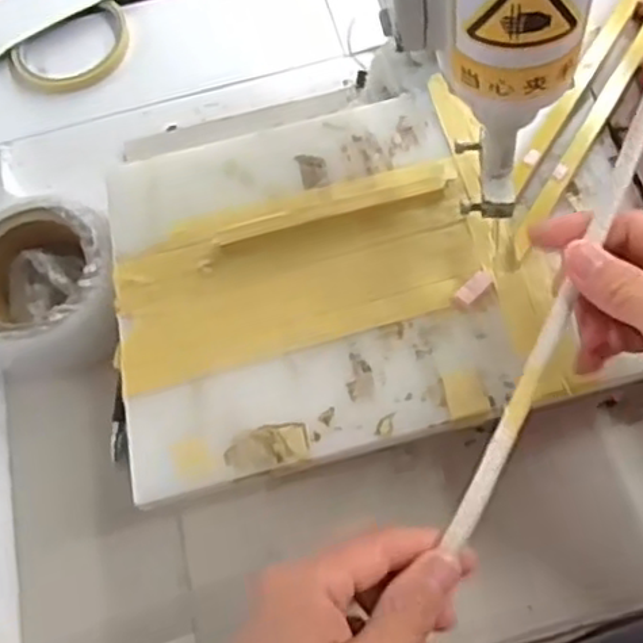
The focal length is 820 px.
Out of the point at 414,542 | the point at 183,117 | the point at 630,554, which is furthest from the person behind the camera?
the point at 183,117

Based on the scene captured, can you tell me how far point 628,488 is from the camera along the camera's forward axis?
0.453m

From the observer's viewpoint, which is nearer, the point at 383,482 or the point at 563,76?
the point at 563,76

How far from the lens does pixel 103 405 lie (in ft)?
1.636

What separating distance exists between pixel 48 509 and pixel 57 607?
0.051 m

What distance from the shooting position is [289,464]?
42.3 centimetres

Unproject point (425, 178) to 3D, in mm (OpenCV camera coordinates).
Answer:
(60, -83, 461)

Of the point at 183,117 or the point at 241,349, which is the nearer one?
the point at 241,349

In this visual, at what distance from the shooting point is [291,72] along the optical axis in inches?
22.72

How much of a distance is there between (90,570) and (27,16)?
39.8 cm

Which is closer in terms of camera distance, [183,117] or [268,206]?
[268,206]

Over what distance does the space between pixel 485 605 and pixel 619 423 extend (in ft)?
0.400

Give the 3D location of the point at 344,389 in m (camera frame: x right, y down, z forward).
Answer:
(0.013, 0.033, 0.432)

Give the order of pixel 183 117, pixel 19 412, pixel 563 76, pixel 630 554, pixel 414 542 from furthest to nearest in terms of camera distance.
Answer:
pixel 183 117 > pixel 19 412 > pixel 630 554 > pixel 414 542 > pixel 563 76

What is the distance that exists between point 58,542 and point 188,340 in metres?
0.135

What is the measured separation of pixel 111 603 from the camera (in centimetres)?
46.7

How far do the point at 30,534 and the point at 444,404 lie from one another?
0.796 ft

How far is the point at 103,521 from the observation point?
482 mm

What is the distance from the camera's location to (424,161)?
0.469m

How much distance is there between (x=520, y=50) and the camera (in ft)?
0.923

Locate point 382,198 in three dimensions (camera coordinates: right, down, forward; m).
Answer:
(0.035, -0.071, 0.459)

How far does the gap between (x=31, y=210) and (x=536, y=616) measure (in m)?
0.366

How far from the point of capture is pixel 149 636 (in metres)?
0.460
